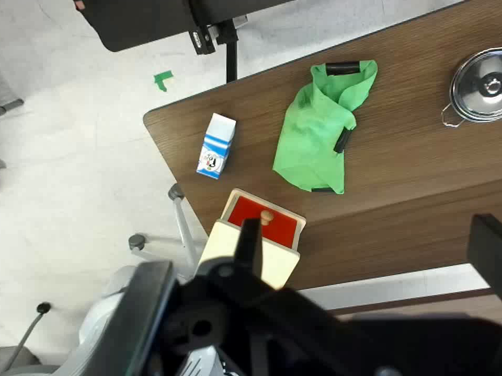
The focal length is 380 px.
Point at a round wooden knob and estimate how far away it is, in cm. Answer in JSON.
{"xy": [268, 214], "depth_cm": 67.3}
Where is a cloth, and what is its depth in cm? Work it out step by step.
Pixel: (308, 162)
Edge pixels: (287, 110), (353, 129)
Size in the image = √((353 - 287)² + (129 - 110)²) = 69 px
Physical size ≈ 10.9 cm
Depth = focal length · physical size / size in the image = 380 · 10.9 / 69 = 60.0 cm
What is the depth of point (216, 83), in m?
1.340
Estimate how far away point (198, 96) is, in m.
0.626
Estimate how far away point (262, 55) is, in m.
1.240
